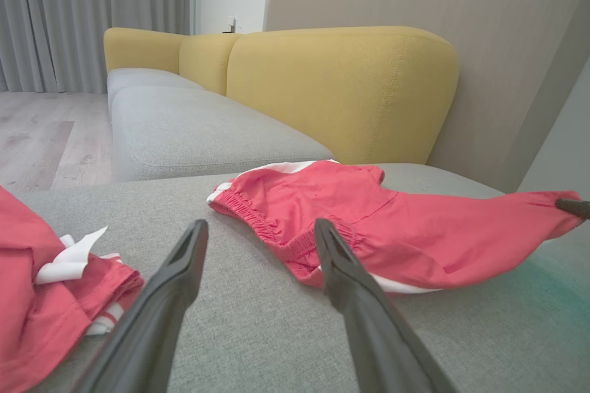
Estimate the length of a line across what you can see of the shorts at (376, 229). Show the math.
Actual size ≈ 30.6 cm
Opposite edges: (214, 210), (535, 248)
Size in pixels = √((535 − 214)² + (248 − 210)²) = 323 px
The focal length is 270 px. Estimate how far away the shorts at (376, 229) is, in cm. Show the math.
Distance = focal length × actual size / size in pixels = 270 × 30.6 / 323 = 25.6 cm
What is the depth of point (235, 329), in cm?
18.1
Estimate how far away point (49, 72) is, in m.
2.709
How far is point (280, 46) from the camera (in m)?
1.040
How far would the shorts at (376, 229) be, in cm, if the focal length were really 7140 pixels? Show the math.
Distance = focal length × actual size / size in pixels = 7140 × 30.6 / 323 = 676.4 cm
